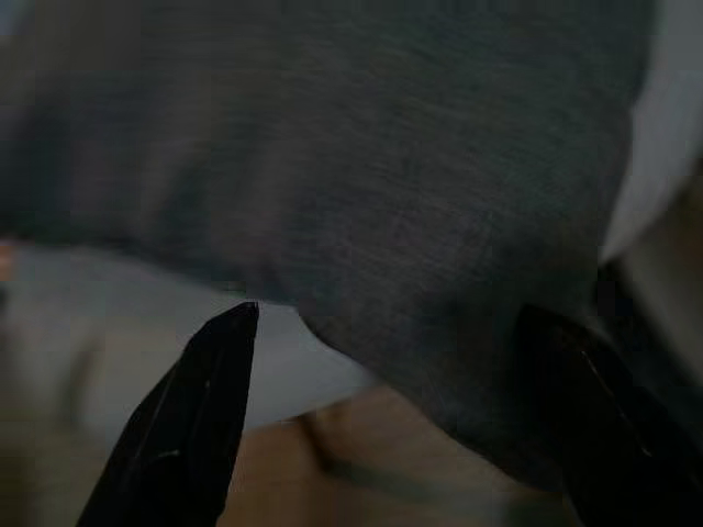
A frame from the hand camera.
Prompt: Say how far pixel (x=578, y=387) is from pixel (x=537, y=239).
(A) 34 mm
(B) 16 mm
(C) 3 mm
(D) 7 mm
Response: A

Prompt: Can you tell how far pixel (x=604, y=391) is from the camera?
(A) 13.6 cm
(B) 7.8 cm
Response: B

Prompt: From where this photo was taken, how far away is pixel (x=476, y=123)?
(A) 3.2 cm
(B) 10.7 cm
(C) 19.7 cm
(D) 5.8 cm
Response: B

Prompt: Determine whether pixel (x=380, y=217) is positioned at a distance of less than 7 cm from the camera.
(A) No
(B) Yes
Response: A

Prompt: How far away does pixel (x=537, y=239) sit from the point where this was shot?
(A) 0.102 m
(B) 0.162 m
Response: A

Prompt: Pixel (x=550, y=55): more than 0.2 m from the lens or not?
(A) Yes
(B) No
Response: B

